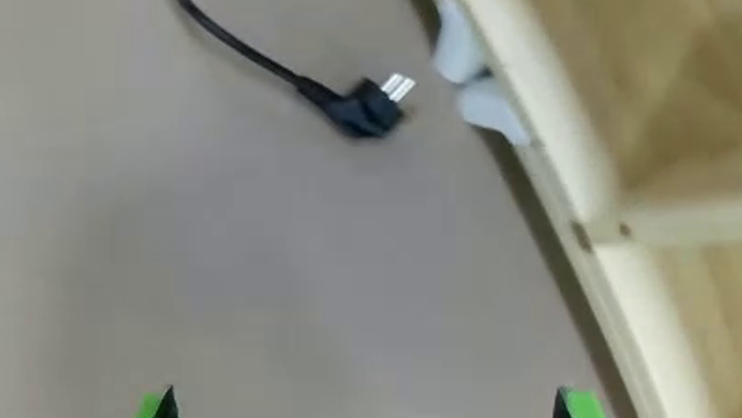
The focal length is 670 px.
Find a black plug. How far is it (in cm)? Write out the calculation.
Position in the image: (366, 112)
Edge pixels: (355, 86), (357, 136)
Size in the image = √((357 - 355)² + (136 - 86)²) = 50 px
Real size ≈ 3.1 cm
Distance = focal length × real size / size in the image = 670 × 3.1 / 50 = 41.5 cm
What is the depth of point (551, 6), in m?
0.400
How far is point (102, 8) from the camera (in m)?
0.398
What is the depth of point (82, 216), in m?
0.386
